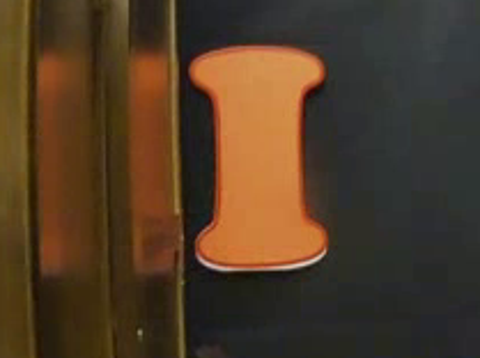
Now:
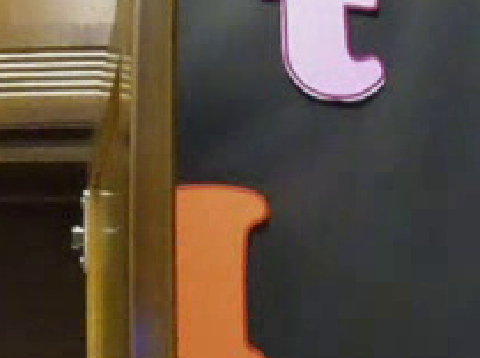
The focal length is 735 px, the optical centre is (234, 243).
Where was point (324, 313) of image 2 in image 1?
[388, 185]
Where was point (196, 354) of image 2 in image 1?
[245, 226]
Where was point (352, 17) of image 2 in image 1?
out of view
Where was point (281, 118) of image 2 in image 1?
out of view
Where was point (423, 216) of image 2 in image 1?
out of view
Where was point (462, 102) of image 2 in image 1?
out of view
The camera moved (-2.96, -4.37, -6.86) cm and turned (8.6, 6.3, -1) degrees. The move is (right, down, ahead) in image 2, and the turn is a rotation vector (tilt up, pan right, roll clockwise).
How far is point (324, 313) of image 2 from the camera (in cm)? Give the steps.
Match in image 1: (388, 185)
Lens distortion: too large to triangulate
Depth by eye: about 101.4 cm
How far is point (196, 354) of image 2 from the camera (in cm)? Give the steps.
Match in image 1: (245, 226)
Lens distortion: too large to triangulate
Depth by eye: about 97.5 cm
